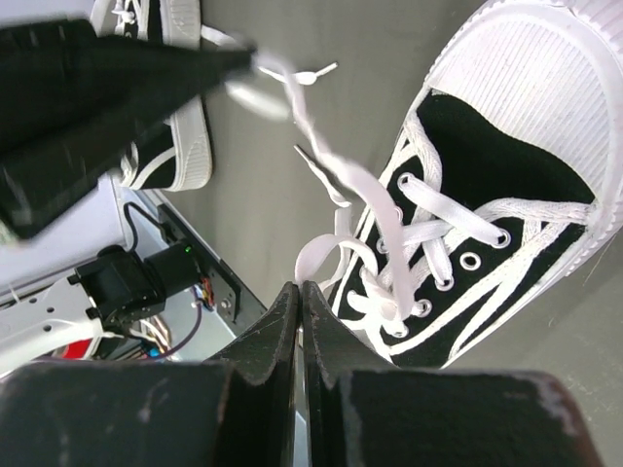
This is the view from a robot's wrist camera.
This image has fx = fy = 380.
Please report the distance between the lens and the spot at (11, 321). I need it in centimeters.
about 38.5 cm
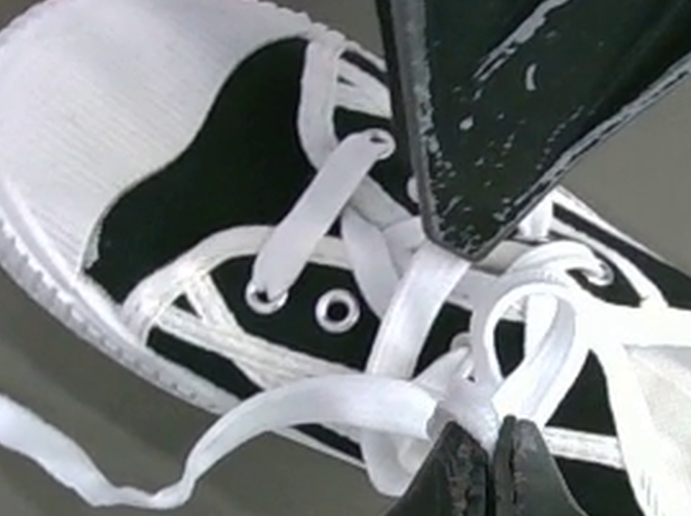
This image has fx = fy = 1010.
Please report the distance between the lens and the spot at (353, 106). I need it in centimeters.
about 23.1 cm
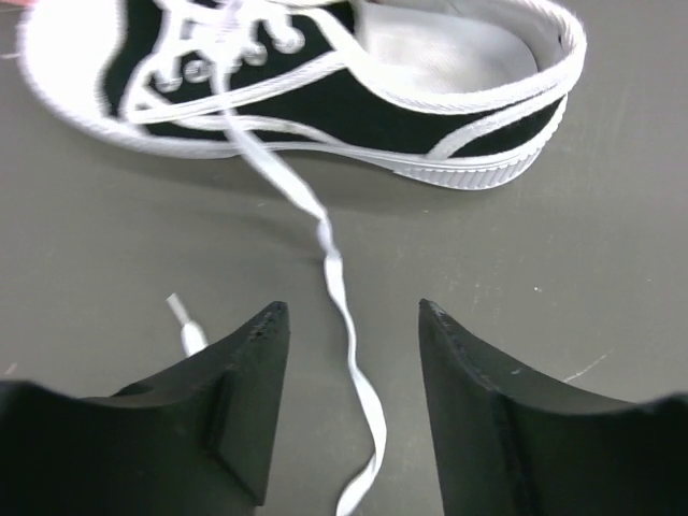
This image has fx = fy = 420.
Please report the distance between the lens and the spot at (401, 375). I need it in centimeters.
about 22.5 cm
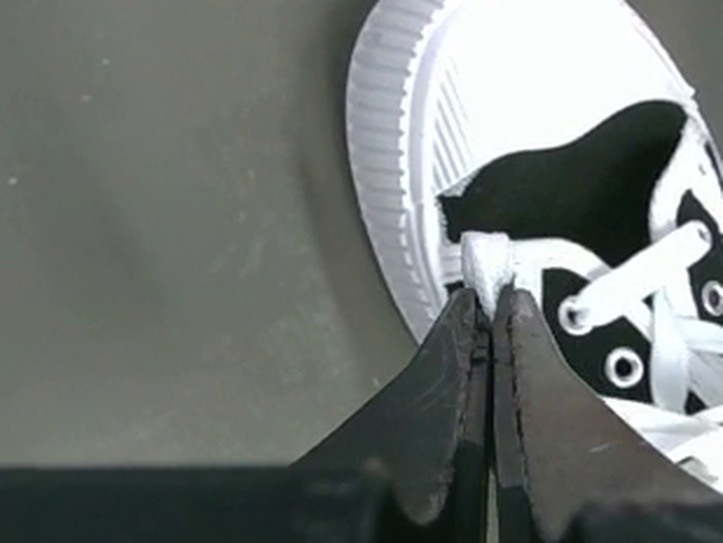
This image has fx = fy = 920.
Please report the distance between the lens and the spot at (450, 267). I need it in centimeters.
about 20.2 cm
